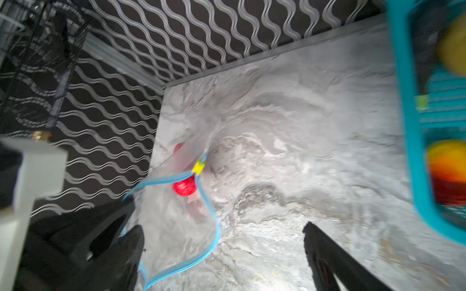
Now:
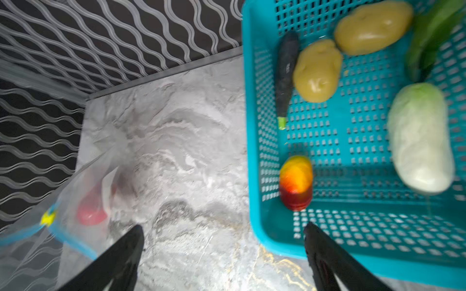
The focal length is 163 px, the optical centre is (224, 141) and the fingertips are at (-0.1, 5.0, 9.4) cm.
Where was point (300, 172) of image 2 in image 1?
[463, 157]
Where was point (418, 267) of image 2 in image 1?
out of view
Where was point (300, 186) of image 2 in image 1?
[465, 174]
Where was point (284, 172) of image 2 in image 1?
[434, 158]
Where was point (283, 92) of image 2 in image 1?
[422, 67]
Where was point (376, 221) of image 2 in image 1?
out of view
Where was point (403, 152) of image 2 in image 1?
out of view
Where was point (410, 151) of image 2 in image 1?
out of view
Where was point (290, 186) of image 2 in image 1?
[447, 174]
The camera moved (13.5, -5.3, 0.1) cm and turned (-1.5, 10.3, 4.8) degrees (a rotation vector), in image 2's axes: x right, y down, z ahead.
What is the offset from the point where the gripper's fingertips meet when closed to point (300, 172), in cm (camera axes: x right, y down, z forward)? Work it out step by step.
Match in image 1: (463, 157)
Lens distortion: small
Without the rotation = (463, 157) rotated by (1.5, -10.3, -4.8) degrees = (389, 135)
Disparity in x = 389 − 300 = 89 px
Pixels from centre = 389 − 224 = 165 px
Depth = (focal length × move right − pixels from centre × move ahead) / disparity = (163 × 13.5 − 165 × 0.1) / 89 = (2200.5 − 16.5) / 89 = 2184 / 89 = 24.5 cm
Right of the camera ≈ 11.4 cm
Down from the camera ≈ 4.4 cm
Offset = (right, down, depth) − fingertips = (11.4, 4.4, 24.5) − (-0.1, 5.0, 9.4) = (11.5, -0.6, 15.1) cm
If I closed now, would that point be between the fingertips? no
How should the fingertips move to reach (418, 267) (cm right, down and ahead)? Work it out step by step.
Match in image 1: out of view, so can't triangulate
Estimated depth ≈ 14.0 cm
Right of the camera ≈ 16.7 cm
Down from the camera ≈ 10.2 cm
Offset = (right, down, depth) − fingertips = (16.7, 10.2, 14.0) − (-0.1, 5.0, 9.4) = (16.8, 5.2, 4.6) cm
If I closed now, would that point be between the fingertips? no
